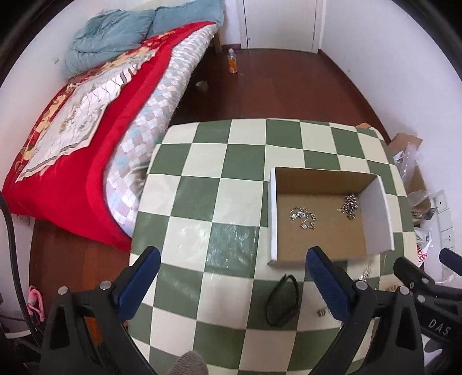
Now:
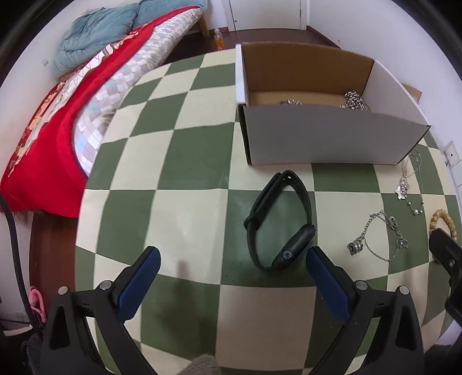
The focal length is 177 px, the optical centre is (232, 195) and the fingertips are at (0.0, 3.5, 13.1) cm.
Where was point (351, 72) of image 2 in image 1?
[354, 183]
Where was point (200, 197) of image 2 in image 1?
[234, 280]
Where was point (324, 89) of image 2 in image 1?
[330, 193]
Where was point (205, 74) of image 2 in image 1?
[233, 152]
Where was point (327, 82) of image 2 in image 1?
[334, 189]
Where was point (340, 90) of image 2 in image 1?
[343, 192]
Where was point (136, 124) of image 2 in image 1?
[174, 202]
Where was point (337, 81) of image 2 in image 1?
[341, 187]
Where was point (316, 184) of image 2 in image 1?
[305, 277]
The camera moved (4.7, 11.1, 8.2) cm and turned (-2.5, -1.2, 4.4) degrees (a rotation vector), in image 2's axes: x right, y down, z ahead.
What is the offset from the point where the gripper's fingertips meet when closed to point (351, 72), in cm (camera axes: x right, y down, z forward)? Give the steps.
Match in image 1: (354, 183)
Lens distortion: too large to triangulate
Depth by eye ≈ 14.3 cm
Right of the camera ≈ 15.1 cm
Down from the camera ≈ -15.5 cm
From the fingertips = (right, down, depth) - fingertips = (15.1, -15.5, 14.3) - (0.0, 3.5, 13.1) = (15.1, -19.0, 1.2) cm
Would closing now pinch that exact spot? no
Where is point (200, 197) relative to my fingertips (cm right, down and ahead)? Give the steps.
Match in image 1: (234, 280)
Lens distortion: too large to triangulate
Depth by eye ≈ 15.5 cm
Right of the camera = (x - centre x) × depth / focal length = (200 - 232) × 15.5 / 177 = -2.8 cm
Down from the camera = (y - centre y) × depth / focal length = (197 - 195) × 15.5 / 177 = 0.2 cm
From the fingertips = (right, down, depth) - fingertips = (-2.8, 0.2, 15.5) - (0.0, 3.5, 13.1) = (-2.8, -3.3, 2.4) cm
Would closing now pinch that exact spot? no
